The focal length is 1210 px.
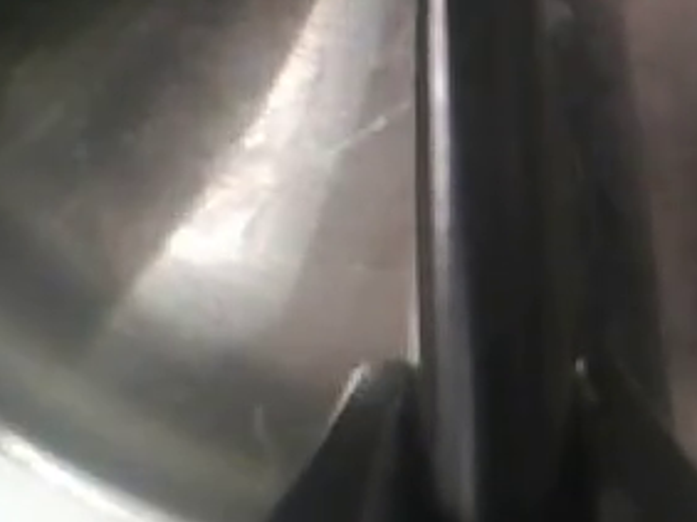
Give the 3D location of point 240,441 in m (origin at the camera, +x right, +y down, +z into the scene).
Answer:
(-0.012, 0.020, 0.142)

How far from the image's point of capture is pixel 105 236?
0.481 feet

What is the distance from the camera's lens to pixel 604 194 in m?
0.129

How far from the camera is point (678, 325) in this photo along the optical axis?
127 mm

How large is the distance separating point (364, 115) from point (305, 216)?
13 mm

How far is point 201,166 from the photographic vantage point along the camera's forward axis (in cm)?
14.2

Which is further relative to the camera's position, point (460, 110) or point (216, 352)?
point (216, 352)

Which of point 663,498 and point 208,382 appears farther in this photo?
point 208,382

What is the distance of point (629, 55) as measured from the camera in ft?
0.417

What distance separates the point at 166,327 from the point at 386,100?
3.7 centimetres

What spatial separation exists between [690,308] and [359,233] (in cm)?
3.7

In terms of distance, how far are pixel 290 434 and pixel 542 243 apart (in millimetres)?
45

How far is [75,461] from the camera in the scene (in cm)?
14.9

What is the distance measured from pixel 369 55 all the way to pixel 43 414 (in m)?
0.058

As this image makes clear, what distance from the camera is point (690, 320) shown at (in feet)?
0.416

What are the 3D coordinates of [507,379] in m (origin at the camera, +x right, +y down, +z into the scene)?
(0.014, 0.010, 0.104)

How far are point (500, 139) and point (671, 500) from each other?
0.114 ft

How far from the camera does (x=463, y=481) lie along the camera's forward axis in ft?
0.335

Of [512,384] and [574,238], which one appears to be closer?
[512,384]

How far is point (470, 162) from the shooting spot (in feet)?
0.357

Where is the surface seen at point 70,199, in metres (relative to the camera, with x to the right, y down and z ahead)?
(-0.032, -0.007, 0.147)
